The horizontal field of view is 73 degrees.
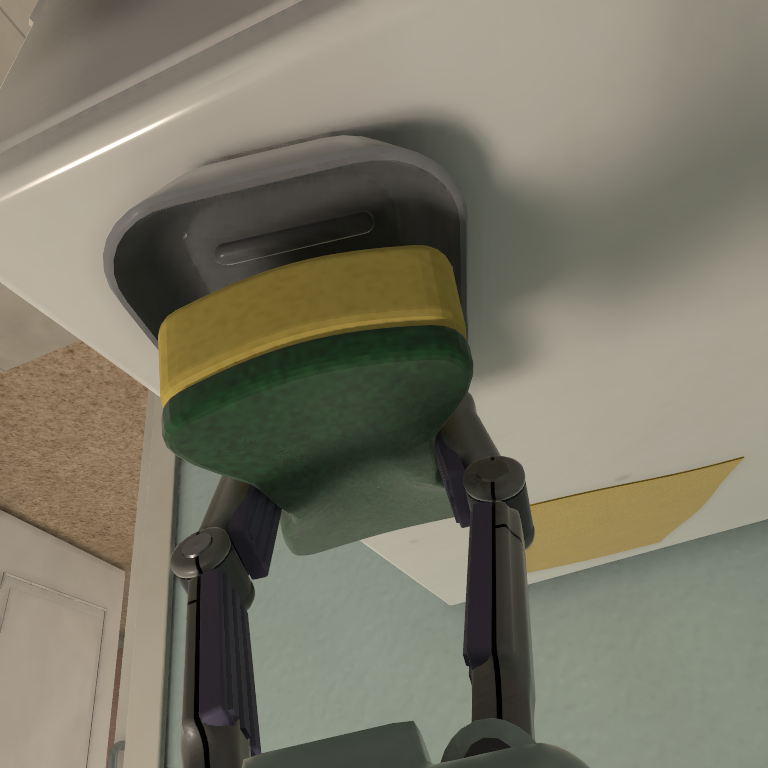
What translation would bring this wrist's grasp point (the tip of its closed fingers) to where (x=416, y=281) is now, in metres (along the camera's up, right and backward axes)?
(0.042, 0.014, 0.024)

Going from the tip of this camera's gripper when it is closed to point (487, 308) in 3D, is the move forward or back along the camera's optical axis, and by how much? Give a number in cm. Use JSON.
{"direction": "forward", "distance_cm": 6.4}

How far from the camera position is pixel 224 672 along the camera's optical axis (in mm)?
77

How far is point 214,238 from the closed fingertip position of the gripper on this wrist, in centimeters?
7.2

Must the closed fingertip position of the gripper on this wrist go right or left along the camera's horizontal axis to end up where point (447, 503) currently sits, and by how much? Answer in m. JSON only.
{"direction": "right", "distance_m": 0.027}

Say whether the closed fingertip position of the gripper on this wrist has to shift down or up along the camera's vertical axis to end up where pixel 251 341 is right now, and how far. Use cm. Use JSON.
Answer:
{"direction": "up", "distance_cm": 3.0}

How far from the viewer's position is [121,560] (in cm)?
248.7

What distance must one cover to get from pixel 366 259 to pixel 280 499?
59mm

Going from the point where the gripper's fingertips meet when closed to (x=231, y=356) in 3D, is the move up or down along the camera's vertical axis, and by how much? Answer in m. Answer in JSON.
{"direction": "up", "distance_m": 0.027}

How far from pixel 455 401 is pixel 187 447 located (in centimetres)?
5.3

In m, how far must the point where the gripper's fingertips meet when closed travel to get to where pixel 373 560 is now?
0.621

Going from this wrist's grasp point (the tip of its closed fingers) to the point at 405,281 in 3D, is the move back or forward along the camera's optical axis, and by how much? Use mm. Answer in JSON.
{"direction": "back", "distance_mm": 24}

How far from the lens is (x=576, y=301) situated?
7.80 inches

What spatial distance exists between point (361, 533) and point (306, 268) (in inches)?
3.67

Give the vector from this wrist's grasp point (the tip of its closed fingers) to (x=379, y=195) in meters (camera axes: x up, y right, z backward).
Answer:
(0.072, 0.006, -0.010)

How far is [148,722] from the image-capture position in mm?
682

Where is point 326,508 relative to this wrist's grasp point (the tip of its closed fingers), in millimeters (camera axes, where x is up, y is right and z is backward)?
(-12, -8, -11)

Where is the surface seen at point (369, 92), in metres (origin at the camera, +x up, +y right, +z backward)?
(0.069, -0.003, -0.122)

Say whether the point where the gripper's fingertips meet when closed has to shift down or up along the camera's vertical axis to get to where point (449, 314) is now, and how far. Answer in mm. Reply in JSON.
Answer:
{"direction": "up", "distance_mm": 35}

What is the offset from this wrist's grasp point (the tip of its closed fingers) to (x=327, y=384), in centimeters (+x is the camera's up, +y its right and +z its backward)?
(2.1, -0.3, 3.1)
